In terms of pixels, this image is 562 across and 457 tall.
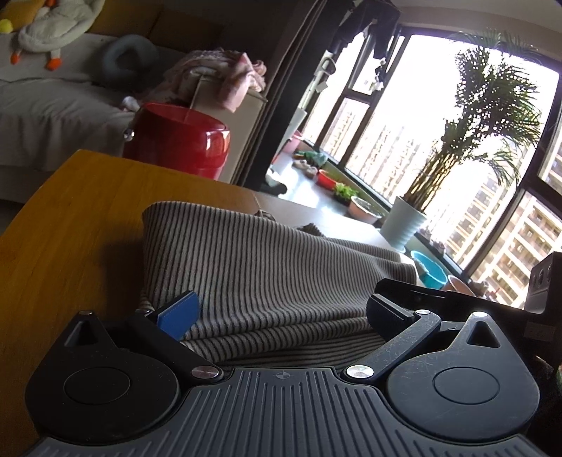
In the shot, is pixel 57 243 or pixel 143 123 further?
pixel 143 123

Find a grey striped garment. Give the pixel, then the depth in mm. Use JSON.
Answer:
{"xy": [267, 267], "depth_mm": 197}

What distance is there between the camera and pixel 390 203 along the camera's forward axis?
8.205 ft

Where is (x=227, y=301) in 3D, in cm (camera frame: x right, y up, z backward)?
(-3.4, -4.3, -15.9)

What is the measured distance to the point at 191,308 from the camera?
123 mm

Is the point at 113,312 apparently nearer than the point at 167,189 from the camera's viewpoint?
Yes

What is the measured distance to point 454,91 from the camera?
1.69 meters

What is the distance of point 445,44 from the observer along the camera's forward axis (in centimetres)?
185.8

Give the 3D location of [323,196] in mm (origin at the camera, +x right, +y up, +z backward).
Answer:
(415, 355, -2560)

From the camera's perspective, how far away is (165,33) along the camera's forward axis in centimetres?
105.4

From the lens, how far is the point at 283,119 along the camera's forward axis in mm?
1411

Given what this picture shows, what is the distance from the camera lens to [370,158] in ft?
9.28

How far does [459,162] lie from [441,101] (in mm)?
871

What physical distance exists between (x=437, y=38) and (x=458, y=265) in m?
2.45

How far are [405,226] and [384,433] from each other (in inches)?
80.44

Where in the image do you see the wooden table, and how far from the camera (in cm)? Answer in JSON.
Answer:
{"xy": [70, 218], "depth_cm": 17.7}

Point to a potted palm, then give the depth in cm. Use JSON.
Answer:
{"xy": [404, 225], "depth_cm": 186.1}

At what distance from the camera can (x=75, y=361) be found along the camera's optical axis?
0.169 feet

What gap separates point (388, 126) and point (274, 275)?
9.722 ft

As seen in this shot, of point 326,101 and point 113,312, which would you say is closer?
point 113,312
